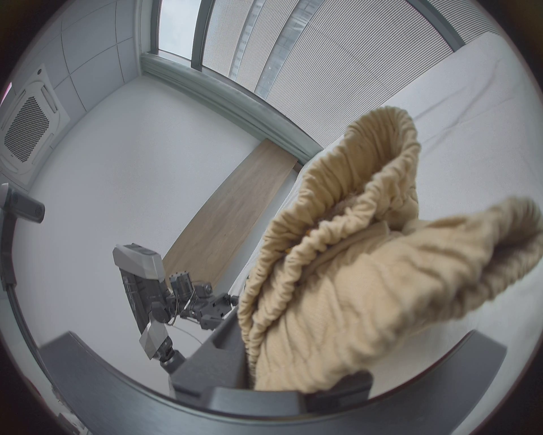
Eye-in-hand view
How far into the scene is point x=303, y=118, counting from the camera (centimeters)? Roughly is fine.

110 cm

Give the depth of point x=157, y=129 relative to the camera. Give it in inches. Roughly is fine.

39 in

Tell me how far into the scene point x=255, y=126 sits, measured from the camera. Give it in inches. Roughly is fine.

49 in

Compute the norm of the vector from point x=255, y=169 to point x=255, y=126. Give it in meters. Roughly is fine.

0.46 m

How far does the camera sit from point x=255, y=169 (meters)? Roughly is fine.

1.21 m

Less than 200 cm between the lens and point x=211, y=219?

yes

